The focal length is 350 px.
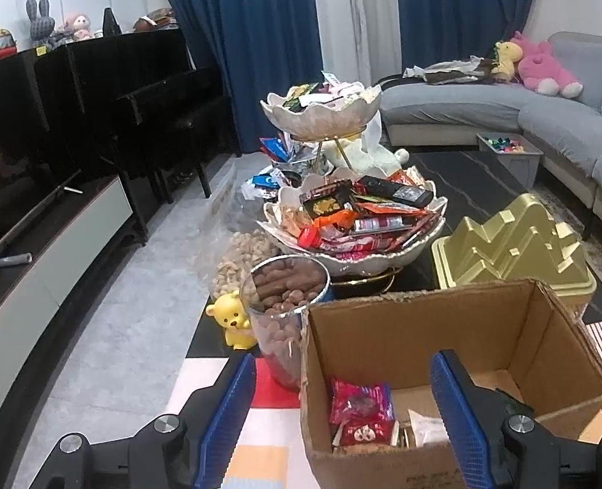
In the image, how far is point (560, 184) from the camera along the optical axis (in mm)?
1493

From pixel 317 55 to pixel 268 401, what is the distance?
7.729 feet

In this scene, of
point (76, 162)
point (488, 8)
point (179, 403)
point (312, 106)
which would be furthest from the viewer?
point (488, 8)

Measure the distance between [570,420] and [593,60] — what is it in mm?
2385

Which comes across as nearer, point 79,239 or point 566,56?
point 79,239

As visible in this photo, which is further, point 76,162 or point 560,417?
point 76,162

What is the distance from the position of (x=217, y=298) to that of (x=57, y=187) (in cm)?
143.2

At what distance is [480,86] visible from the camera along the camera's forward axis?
1697 mm

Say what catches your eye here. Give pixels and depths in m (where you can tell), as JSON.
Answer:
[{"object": "open cardboard box", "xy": [393, 472], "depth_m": 0.200}, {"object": "yellow bear toy", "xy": [232, 320], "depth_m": 0.450}, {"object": "TV cabinet", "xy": [5, 278]}, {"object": "gold mountain-shaped tin", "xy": [510, 249], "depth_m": 0.338}]

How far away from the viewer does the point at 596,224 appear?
45.14 inches

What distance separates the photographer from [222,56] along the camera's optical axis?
7.480 feet

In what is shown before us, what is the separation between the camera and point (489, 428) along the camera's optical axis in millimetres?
69

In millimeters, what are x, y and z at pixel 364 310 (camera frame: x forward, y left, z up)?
(308, -57, -59)

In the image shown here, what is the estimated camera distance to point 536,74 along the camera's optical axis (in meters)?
1.669

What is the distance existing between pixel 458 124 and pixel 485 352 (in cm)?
165.5

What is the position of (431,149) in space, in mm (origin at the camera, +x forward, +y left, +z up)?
(1798, -708, 534)

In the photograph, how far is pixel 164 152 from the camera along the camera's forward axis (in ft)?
6.204

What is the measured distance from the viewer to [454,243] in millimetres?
387
